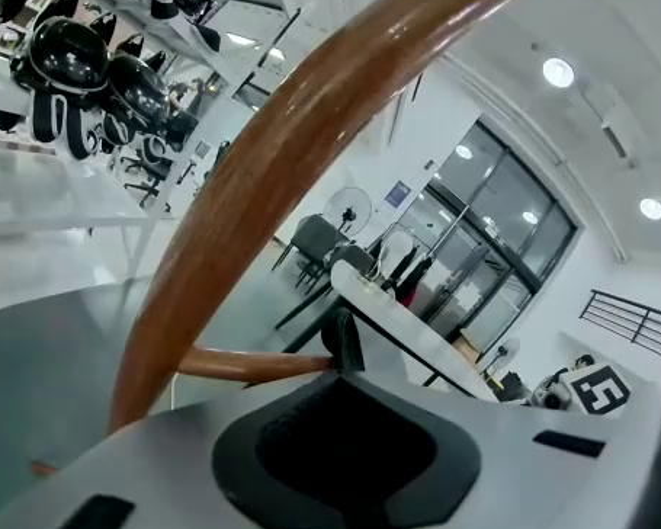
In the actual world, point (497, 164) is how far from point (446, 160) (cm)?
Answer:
About 121.9 cm.
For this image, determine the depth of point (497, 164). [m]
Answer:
Roughly 3.598 m from the viewpoint.
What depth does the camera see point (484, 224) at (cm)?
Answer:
374.3 cm, roughly.
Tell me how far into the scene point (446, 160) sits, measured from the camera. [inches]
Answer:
I'd estimate 143.4 in.
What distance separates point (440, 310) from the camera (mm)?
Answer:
It's about 4047 mm away.
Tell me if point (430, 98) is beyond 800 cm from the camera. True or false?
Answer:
false
